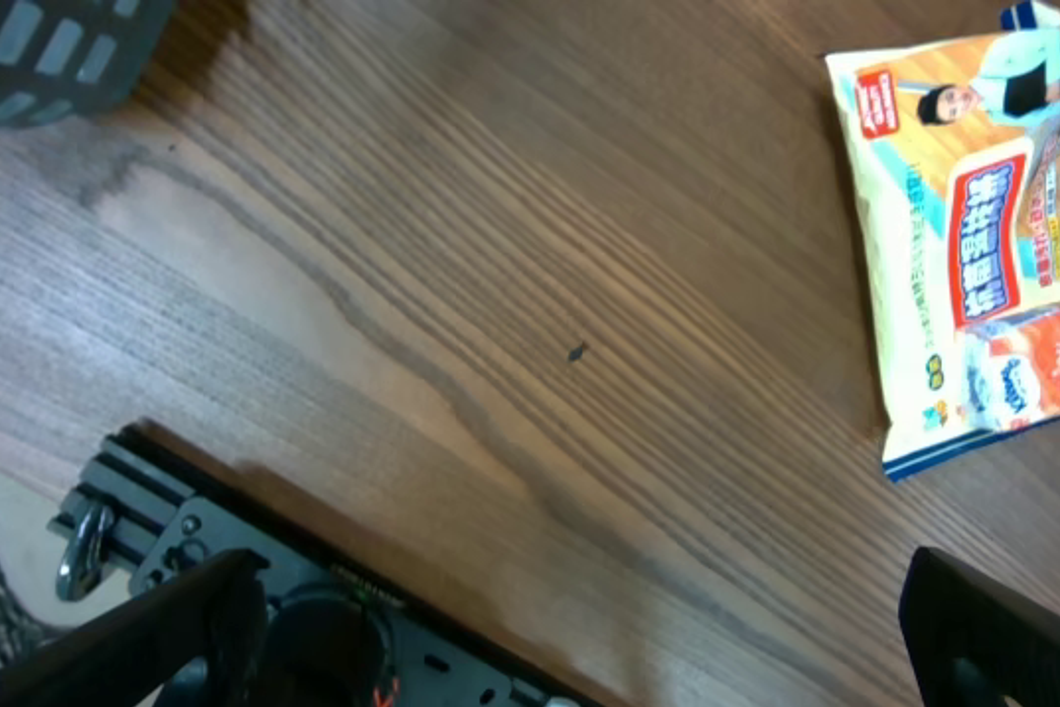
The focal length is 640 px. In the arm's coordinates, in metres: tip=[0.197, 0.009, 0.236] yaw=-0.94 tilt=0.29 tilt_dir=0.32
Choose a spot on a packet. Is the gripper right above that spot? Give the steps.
Packet: pixel (952, 107)
Spot straight below the gripper: (539, 334)
Error right in the picture ≈ 0.185 m
Error up in the picture ≈ 0.111 m
Picture right, in the arm's axes = (cos(yaw), sin(yaw)) = (cos(-0.94), sin(-0.94)) = (0.590, -0.808)
Picture up, in the arm's axes = (-sin(yaw), cos(yaw)) = (0.808, 0.590)
Move = error right × picture right + error up × picture up = 0.185 × (0.590, -0.808) + 0.111 × (0.808, 0.590) = (0.199, -0.084) m
New position = tip + move = (0.197, 0.009) + (0.199, -0.084) = (0.396, -0.075) m
Distance to move = √(0.199² + (-0.084)²) = 0.216 m
Lined up (within 0.02 m)? 0.216 ≥ 0.02, so no
